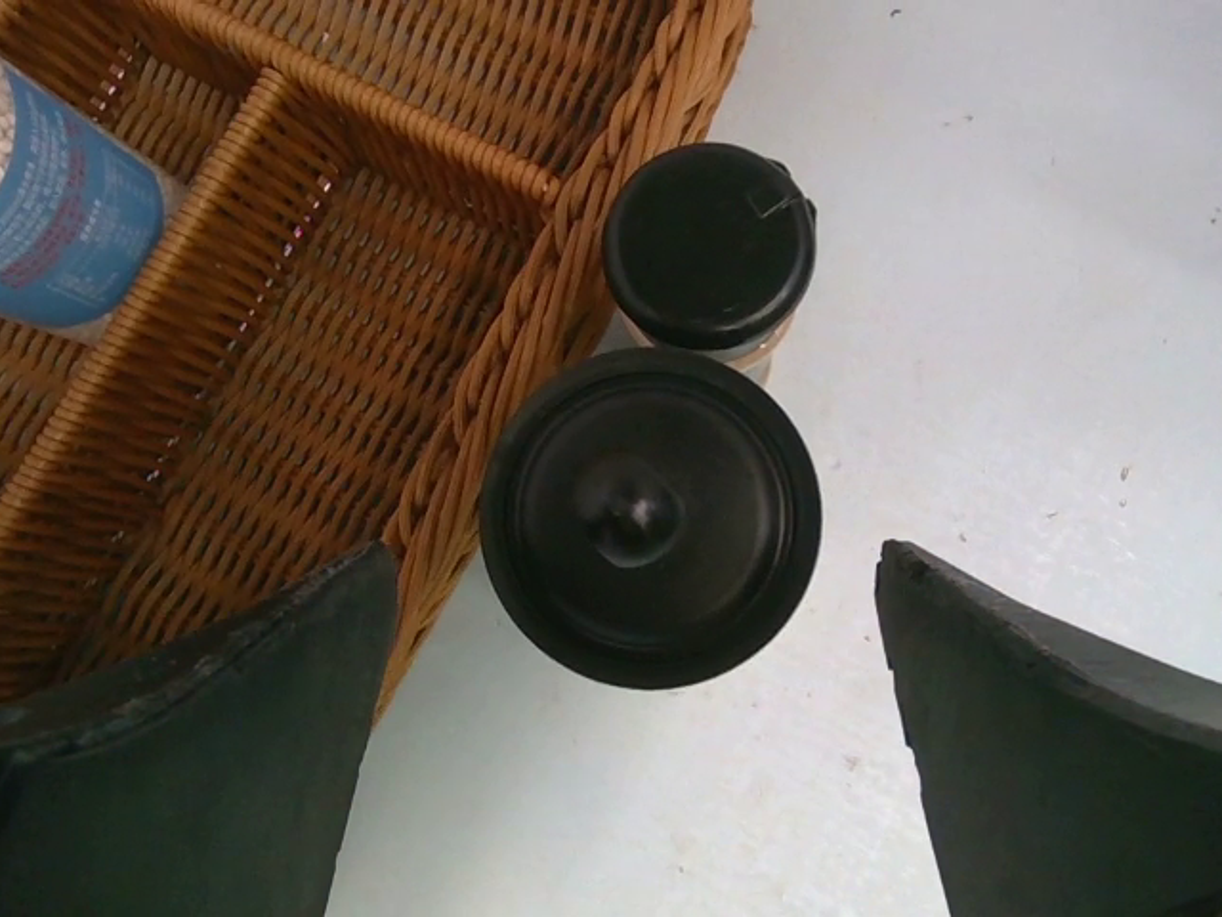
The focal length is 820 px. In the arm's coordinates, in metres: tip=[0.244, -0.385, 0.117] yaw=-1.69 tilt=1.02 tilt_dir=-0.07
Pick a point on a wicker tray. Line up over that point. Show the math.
Wicker tray: at (405, 142)
Going straight down, the gripper lands at: (635, 559)
Gap right in the picture ≈ -0.065 m
Gap up in the picture ≈ 0.111 m
Picture right, in the arm's axes = (cos(yaw), sin(yaw)) = (cos(-1.69), sin(-1.69)) = (-0.119, -0.993)
Picture up, in the arm's axes = (-sin(yaw), cos(yaw)) = (0.993, -0.119)
Move = gap right × picture right + gap up × picture up = -0.065 × (-0.119, -0.993) + 0.111 × (0.993, -0.119) = (0.118, 0.051) m
New position = tip + move = (0.244, -0.385) + (0.118, 0.051) = (0.362, -0.334) m
Length of the move = √(0.118² + 0.051²) = 0.129 m
Already lined up (within 0.02 m)? 0.129 ≥ 0.02, so no
